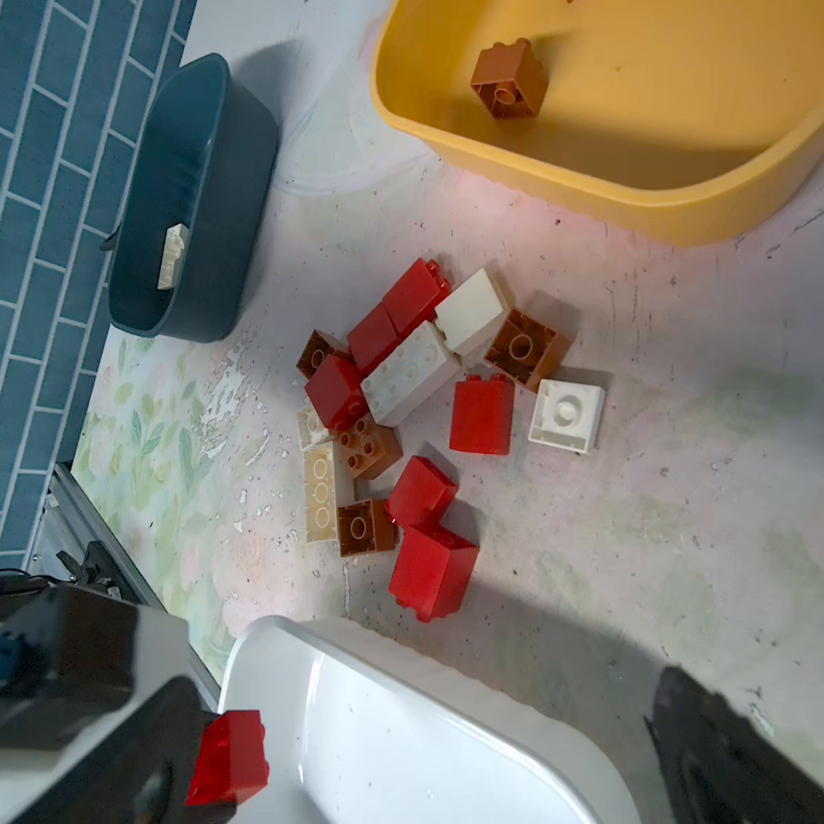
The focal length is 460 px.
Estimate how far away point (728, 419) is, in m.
0.209
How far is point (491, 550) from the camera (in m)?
0.268
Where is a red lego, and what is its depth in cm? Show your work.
Location: (483, 399)
Edge pixels: (453, 410), (511, 416)
Size in pixels = sqrt((511 - 453)^2 + (416 - 410)^2) = 58 px
Physical size ≈ 3.4 cm
Depth = focal length * physical size / size in pixels = 460 * 3.4 / 58 = 27.0 cm
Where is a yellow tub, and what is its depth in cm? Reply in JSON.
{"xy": [702, 98], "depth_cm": 23.1}
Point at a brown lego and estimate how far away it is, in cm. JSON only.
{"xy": [510, 84], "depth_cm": 26.9}
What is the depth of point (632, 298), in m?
0.241
